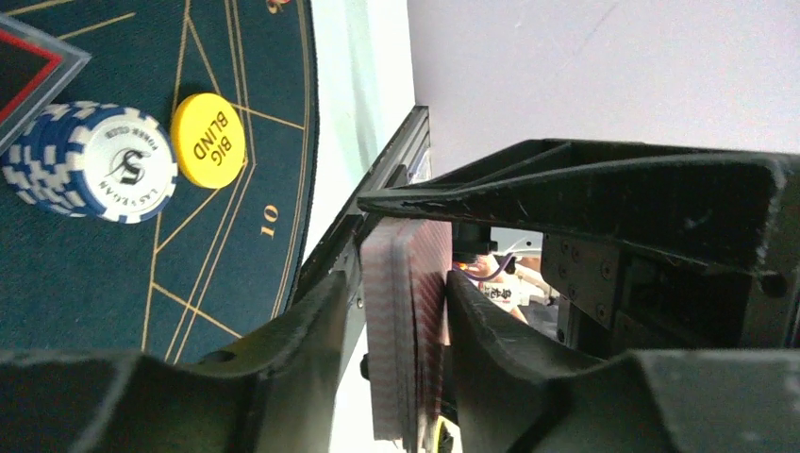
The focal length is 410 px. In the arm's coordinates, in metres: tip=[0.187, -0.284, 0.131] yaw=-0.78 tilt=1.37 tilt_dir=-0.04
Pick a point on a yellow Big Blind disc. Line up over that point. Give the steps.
Yellow Big Blind disc: pixel (207, 131)
Where the gripper would land: (396, 275)
Gap right in the image ≈ 0.044 m (as if seen from straight overhead; perspective puts the point's pixel left of the landing spot)
Gap up in the image ≈ 0.058 m
Image right, in the arm's axes = (cos(yaw), sin(yaw)) = (cos(-0.78), sin(-0.78)) = (0.711, -0.703)
Image up, in the arm's axes = (-sin(yaw), cos(yaw)) = (0.703, 0.711)
Move = gap right * image right + gap up * image up = 0.044 * (0.711, -0.703) + 0.058 * (0.703, 0.711) = (0.072, 0.010) m
Target = tip + move = (0.187, -0.284) + (0.072, 0.010) = (0.259, -0.274) m
Distance to move = sqrt(0.072^2 + 0.010^2) = 0.073 m
Already lined up (within 0.02 m)? 0.073 >= 0.02, so no
